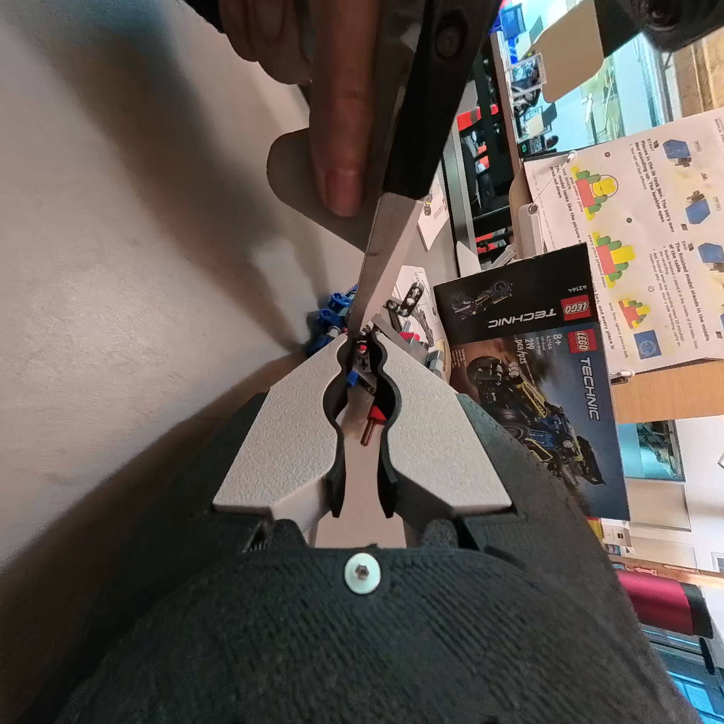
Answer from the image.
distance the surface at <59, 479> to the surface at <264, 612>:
7 cm
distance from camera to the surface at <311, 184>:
11 cm
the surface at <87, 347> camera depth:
9 cm
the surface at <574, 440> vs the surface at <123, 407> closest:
the surface at <123, 407>
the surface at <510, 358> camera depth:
30 cm
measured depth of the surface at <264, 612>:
5 cm
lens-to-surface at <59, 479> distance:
8 cm
